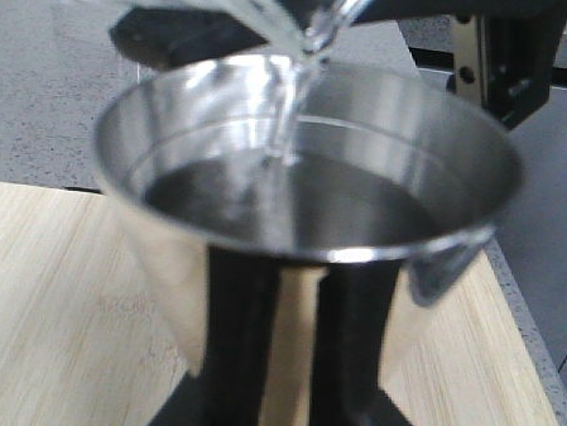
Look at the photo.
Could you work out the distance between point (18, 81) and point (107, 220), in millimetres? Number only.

193

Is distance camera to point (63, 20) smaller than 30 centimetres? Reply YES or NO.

NO

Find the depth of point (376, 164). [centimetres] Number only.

10.1

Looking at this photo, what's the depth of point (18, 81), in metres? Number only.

0.408

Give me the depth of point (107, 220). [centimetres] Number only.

26.7

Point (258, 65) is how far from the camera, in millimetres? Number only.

91

